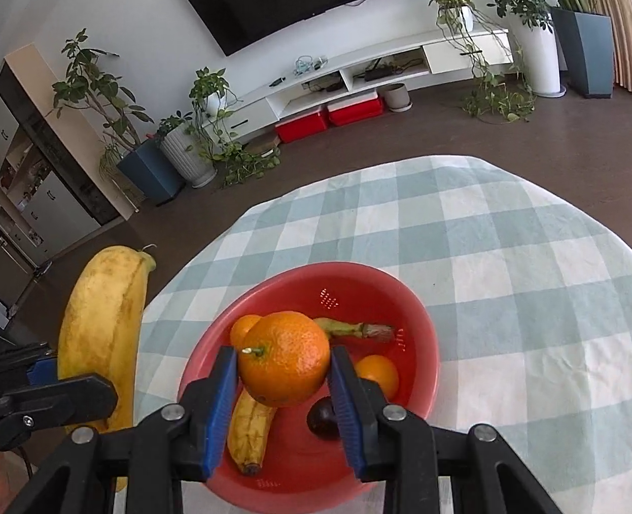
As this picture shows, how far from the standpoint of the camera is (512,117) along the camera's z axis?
1229mm

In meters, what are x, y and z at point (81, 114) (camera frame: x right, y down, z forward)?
(-2.227, -1.466, 2.169)

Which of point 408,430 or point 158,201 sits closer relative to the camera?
point 408,430

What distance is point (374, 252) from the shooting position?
0.327m

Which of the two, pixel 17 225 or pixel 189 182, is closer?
pixel 189 182

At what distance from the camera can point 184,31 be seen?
5.328 ft

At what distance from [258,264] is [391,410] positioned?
1.084 ft

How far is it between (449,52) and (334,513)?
1.843 meters

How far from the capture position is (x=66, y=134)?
2069mm

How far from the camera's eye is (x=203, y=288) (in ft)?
1.323

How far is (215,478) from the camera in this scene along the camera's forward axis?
5.90 inches

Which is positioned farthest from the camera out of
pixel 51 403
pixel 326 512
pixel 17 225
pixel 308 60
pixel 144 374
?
pixel 17 225

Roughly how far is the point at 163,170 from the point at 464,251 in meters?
2.473

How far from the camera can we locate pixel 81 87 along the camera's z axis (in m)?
1.463

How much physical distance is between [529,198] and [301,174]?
1.455m

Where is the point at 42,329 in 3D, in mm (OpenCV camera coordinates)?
(-2545, 652, 2013)

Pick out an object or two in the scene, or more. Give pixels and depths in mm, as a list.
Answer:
- banana (250, 436): 187 mm
- dark plum (323, 418): 192 mm
- red bowl (422, 344): 175 mm

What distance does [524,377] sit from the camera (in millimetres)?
174
